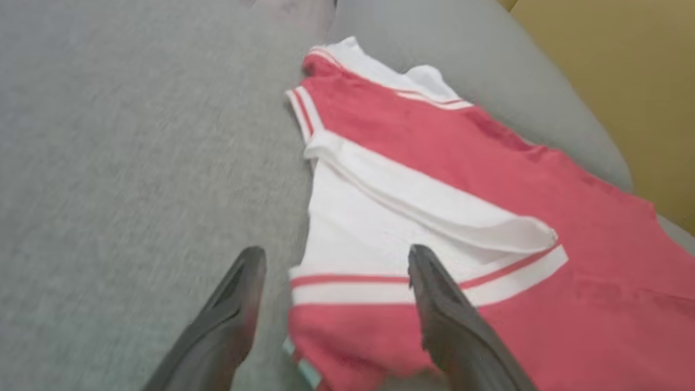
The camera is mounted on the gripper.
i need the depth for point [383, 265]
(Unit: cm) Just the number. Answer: 15.1
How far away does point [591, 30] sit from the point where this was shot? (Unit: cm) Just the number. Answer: 102.0
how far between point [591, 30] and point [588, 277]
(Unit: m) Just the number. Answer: 1.075
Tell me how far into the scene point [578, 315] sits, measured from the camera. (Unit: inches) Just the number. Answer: 7.5
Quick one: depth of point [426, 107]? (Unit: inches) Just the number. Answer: 11.5
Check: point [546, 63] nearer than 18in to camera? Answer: No.
